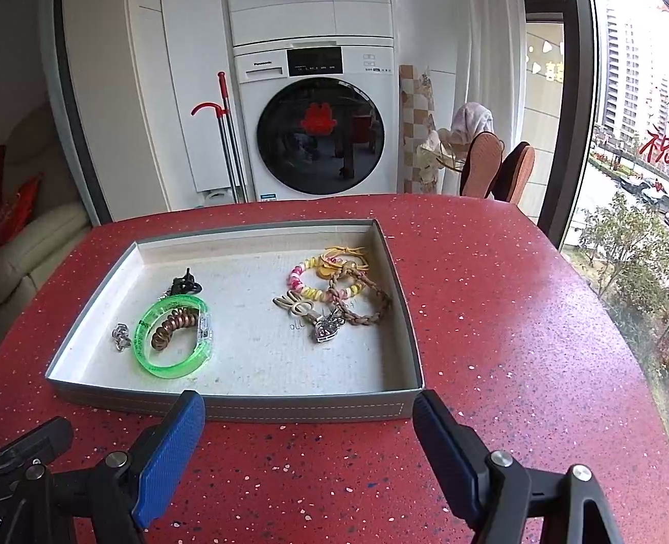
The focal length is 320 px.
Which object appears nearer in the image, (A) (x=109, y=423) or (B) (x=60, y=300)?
(A) (x=109, y=423)

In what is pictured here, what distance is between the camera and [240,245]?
0.338m

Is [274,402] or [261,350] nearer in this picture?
[274,402]

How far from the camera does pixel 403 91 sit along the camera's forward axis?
1.100 metres

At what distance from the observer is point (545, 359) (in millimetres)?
216

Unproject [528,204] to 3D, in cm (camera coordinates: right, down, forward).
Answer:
(105.1, -39.4, 145.2)

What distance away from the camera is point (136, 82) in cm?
69.8

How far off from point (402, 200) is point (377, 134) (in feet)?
2.699

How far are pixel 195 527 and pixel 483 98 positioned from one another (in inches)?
50.81

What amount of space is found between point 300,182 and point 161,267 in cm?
98.6

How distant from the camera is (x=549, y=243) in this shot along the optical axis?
36.6 centimetres

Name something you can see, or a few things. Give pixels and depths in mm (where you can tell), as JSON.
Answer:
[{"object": "small silver charm", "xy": [120, 335], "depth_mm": 234}, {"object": "green bangle", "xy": [173, 370]}, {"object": "grey tray", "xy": [234, 409], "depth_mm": 170}]

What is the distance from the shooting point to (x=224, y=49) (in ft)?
2.986

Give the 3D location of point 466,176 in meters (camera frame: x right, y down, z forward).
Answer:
(0.391, -0.290, 0.844)

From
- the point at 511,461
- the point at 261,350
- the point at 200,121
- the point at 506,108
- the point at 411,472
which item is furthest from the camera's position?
the point at 200,121

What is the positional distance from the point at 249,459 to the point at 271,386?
0.055 metres

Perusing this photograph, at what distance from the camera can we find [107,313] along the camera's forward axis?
10.25 inches

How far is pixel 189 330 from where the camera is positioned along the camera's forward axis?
24.8cm
